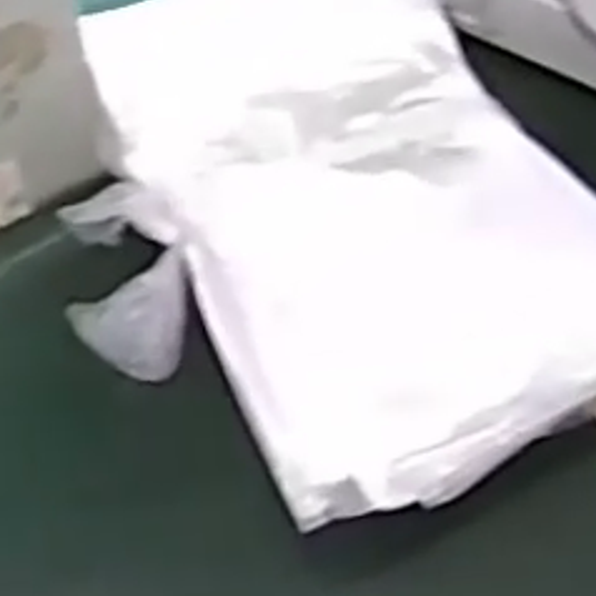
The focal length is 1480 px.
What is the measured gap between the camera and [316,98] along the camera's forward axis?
573mm

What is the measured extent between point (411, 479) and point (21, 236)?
0.637ft

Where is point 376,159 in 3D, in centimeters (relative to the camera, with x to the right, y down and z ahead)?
(3.0, -5.3, 56.6)

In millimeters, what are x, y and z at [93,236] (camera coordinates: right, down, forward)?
(-78, -24, 569)

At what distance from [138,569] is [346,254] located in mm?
141

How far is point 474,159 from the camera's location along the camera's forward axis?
57.3cm

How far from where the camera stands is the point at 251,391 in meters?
0.517

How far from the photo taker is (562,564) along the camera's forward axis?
21.18 inches

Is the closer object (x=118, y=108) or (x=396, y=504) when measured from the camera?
(x=396, y=504)

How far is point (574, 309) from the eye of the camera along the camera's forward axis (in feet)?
1.763

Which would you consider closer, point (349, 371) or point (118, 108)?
point (349, 371)

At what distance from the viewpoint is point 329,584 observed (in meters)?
0.541

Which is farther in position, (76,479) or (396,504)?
(76,479)

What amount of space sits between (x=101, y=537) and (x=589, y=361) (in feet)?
0.626

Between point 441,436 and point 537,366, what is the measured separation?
0.147 ft

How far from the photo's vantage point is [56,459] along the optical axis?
557 millimetres

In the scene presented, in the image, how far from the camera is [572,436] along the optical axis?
56.0 cm

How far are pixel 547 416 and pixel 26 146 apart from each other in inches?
9.45

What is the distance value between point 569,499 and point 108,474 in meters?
0.172

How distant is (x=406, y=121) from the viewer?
1.884 ft

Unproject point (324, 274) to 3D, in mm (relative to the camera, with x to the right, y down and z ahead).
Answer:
(9, -9, 530)
